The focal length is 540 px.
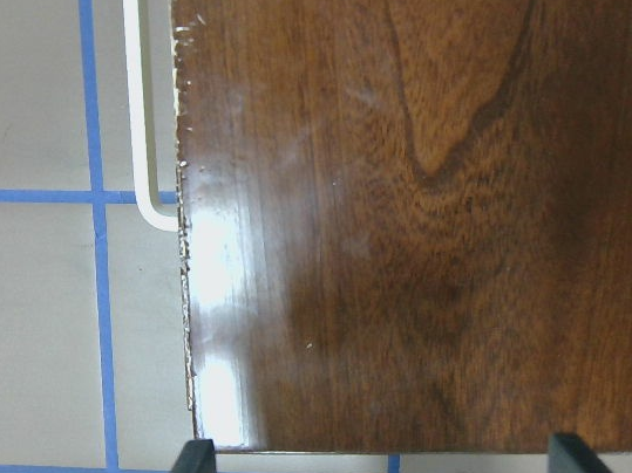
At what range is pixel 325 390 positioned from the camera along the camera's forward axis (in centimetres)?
22.6

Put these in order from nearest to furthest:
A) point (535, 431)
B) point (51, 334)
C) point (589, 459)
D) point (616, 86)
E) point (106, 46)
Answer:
point (589, 459)
point (616, 86)
point (535, 431)
point (106, 46)
point (51, 334)

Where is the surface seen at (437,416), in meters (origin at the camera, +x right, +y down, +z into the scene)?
(0.051, 0.076, 0.226)

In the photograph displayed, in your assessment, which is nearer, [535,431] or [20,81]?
[535,431]

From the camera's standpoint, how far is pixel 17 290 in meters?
0.452

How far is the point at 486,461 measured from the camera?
0.447 m

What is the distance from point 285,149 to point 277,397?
0.103 meters

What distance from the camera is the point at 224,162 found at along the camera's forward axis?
216 millimetres

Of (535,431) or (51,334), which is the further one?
(51,334)

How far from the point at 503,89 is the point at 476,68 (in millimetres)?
13

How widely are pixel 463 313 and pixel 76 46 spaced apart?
1.191ft

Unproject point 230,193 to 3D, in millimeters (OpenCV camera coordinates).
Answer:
(-34, -17, 218)

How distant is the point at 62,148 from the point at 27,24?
0.095 metres

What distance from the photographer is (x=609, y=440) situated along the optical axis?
0.733 ft

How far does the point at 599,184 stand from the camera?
0.209m

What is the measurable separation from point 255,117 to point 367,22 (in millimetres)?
55

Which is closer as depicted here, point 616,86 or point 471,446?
point 616,86

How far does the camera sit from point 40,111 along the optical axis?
433mm

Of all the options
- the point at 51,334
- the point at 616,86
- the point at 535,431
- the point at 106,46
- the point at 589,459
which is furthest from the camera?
the point at 51,334

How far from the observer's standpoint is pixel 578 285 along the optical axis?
215mm

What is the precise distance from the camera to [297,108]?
21.2cm

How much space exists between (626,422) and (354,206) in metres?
0.147

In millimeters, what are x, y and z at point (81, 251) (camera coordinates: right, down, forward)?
(-188, 12, 444)
